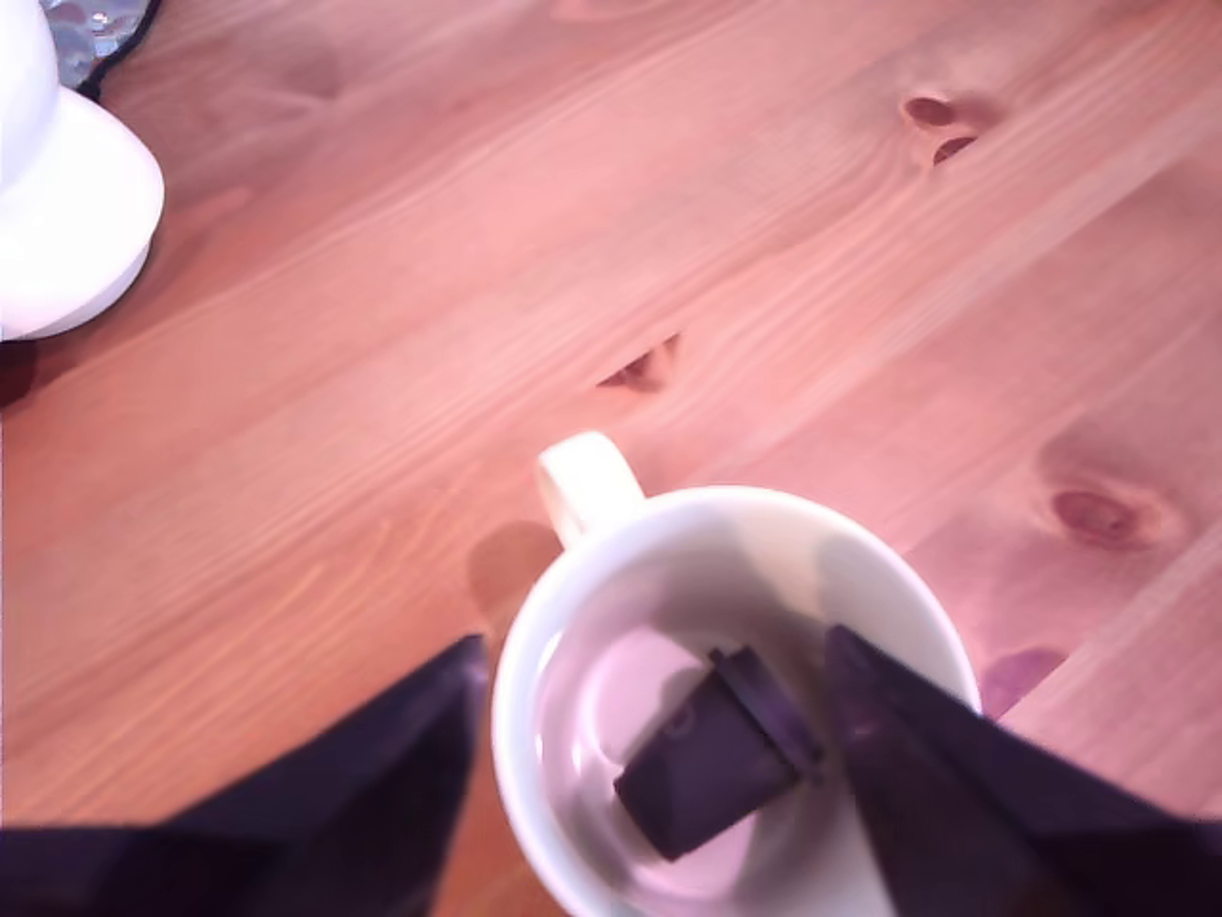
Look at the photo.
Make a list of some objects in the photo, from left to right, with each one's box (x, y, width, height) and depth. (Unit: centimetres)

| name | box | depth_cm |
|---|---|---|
| white ceramic object | [0, 0, 164, 340] | 23.4 |
| white mug | [493, 432, 487, 485] | 20.0 |
| black plastic part | [615, 648, 206, 212] | 18.2 |

